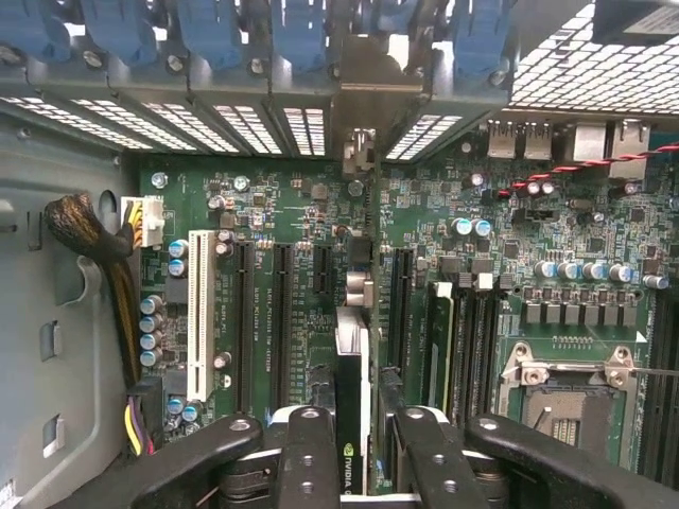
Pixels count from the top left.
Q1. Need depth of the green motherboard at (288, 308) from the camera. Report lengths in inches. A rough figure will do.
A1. 9 inches

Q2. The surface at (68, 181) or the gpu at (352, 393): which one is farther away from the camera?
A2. the surface at (68, 181)

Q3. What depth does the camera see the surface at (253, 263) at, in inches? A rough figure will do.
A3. 8 inches

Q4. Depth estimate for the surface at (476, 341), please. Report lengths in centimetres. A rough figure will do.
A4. 22 centimetres

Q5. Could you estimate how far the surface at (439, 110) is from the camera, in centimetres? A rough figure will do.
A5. 12 centimetres

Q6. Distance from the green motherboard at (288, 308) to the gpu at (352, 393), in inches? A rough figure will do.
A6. 3 inches

